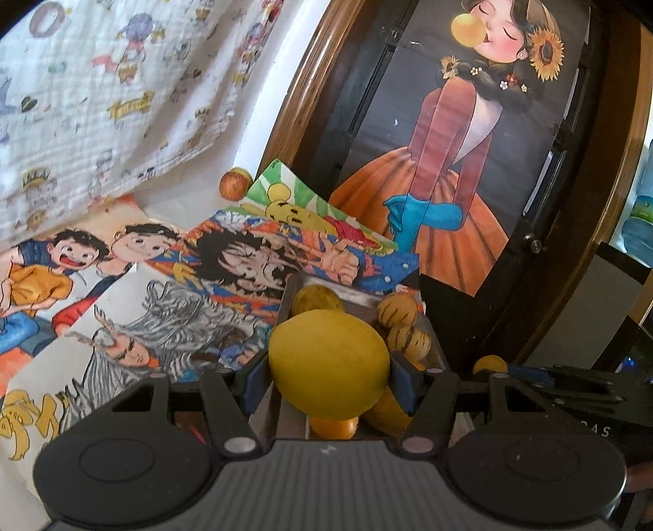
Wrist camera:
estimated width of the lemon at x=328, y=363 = 5.2 centimeters
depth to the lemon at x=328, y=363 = 12.3 centimeters
